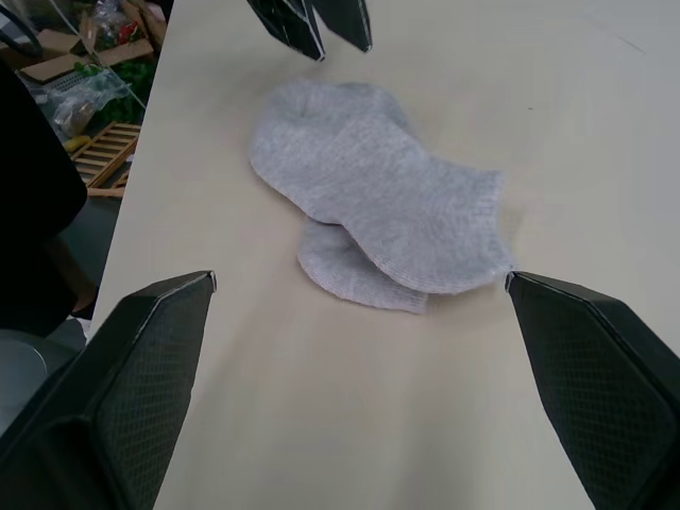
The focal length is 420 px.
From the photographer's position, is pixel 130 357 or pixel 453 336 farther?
pixel 453 336

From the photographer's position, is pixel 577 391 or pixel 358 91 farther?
pixel 358 91

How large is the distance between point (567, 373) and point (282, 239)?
156 millimetres

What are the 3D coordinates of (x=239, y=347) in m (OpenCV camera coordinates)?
(-0.042, 0.040, 0.173)

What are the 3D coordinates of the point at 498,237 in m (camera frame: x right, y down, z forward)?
(0.067, -0.006, 0.176)

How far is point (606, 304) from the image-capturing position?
0.236 feet

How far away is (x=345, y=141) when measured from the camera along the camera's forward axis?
0.744 ft

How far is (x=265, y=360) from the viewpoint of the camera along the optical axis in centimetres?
16.7

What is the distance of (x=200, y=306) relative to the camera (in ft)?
0.307

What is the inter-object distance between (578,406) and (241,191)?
20.8 centimetres

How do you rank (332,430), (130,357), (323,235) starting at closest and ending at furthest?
(130,357) < (332,430) < (323,235)

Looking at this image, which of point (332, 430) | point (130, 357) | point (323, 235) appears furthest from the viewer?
point (323, 235)

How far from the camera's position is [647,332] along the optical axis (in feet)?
0.218

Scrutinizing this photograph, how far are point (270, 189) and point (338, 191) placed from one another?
0.164 feet

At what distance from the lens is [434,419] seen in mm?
140

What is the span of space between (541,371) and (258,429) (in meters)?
0.100

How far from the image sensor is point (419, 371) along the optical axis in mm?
152

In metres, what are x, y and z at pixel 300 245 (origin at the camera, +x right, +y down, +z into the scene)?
(-0.020, -0.003, 0.202)

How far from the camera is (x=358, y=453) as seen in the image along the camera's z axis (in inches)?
5.41

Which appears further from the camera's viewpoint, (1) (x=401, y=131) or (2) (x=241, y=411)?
(1) (x=401, y=131)

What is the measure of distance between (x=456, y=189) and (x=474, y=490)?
12.5cm

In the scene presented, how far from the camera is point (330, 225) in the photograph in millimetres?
206

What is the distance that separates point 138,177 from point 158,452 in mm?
233
